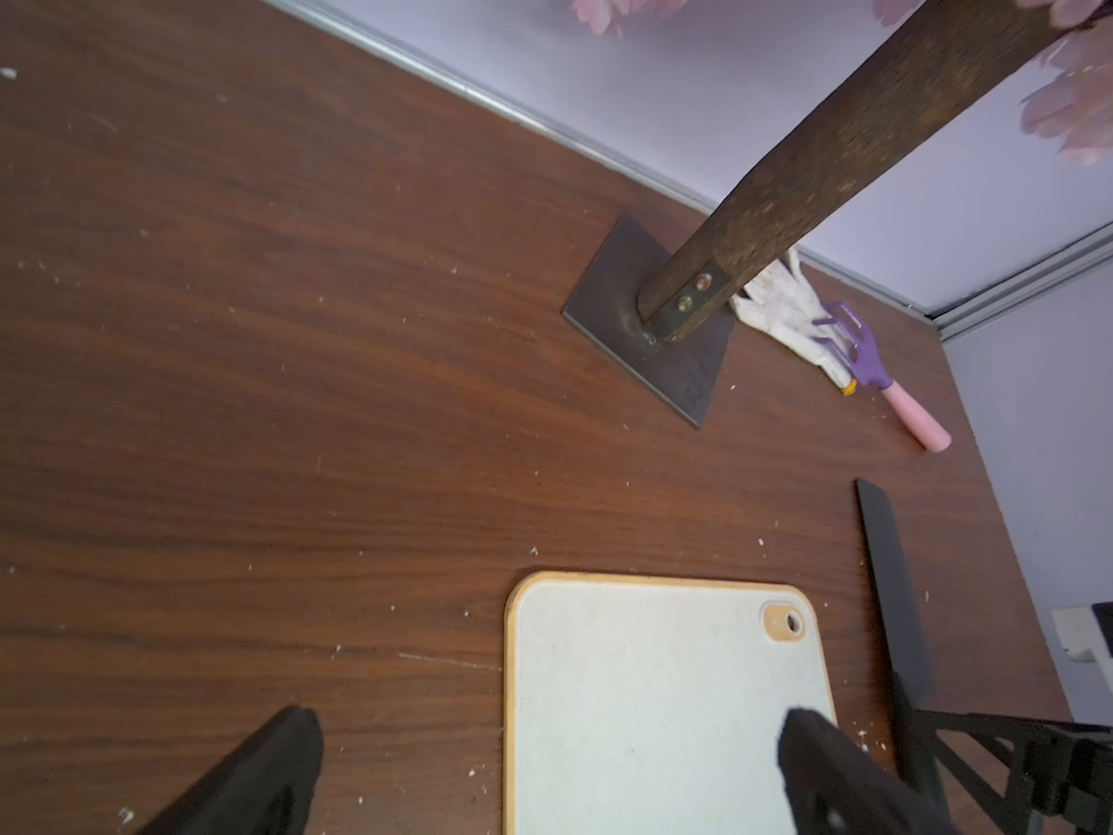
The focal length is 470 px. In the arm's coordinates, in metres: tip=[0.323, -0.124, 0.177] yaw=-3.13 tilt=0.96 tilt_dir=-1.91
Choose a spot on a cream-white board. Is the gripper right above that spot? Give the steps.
Cream-white board: pixel (652, 680)
Going straight down, the gripper lands at: (404, 682)
Gap right in the picture ≈ 0.147 m
Gap up in the picture ≈ -0.002 m
Picture right, in the arm's axes = (cos(yaw), sin(yaw)) = (cos(-3.13), sin(-3.13)) = (-1.000, -0.012)
Picture up, in the arm's axes = (-sin(yaw), cos(yaw)) = (0.012, -1.000)
Move = gap right · picture right + gap up · picture up = 0.147 · (-1.000, -0.012) + (-0.002) · (0.012, -1.000) = (-0.147, 0.000) m
Goal = tip + move = (0.323, -0.124) + (-0.147, 0.000) = (0.176, -0.124) m
Distance to move = √((-0.147)² + 0.000²) = 0.147 m
Lined up (within 0.02 m)? 0.147 ≥ 0.02, so no
